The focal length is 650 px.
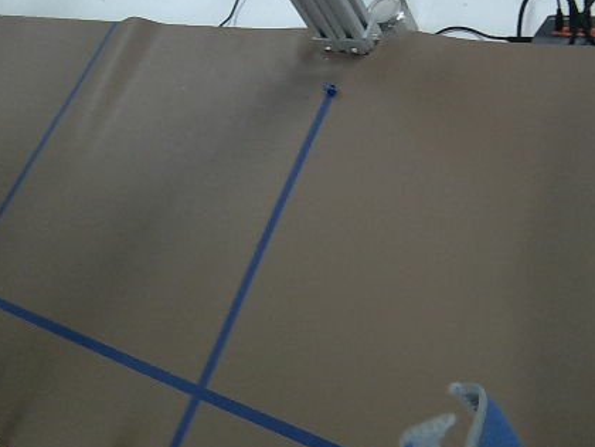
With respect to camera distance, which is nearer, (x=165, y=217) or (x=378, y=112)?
(x=378, y=112)

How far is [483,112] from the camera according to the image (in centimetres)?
60.3

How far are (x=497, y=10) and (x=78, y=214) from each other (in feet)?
1.895

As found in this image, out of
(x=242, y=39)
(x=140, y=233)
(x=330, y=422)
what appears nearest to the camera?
(x=330, y=422)

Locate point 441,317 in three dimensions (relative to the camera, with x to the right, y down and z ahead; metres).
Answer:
(0.118, 0.077, 0.533)

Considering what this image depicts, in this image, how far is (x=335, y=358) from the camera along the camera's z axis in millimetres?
565

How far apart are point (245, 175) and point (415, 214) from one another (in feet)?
0.703

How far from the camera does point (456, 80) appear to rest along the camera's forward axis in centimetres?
63.7

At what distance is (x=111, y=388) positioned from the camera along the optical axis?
673 millimetres

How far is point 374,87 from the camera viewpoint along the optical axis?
687 mm

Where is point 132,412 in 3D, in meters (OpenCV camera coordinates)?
(-0.155, 0.178, 0.645)

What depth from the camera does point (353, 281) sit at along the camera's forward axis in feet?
1.938

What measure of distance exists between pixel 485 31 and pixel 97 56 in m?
0.562

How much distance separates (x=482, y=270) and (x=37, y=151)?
0.668 metres

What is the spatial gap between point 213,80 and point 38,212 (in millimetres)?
281

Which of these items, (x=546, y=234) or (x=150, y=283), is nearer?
(x=546, y=234)

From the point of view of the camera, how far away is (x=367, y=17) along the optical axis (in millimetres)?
653

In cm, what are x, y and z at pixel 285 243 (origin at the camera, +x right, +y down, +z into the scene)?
(-1.1, 1.9, 64.9)

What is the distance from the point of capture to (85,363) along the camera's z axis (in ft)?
2.312

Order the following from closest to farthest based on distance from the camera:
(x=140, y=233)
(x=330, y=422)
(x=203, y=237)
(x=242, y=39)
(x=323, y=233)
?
(x=330, y=422)
(x=323, y=233)
(x=203, y=237)
(x=140, y=233)
(x=242, y=39)

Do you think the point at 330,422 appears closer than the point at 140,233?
Yes

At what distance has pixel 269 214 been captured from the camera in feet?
2.217

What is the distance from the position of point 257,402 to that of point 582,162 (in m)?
0.347
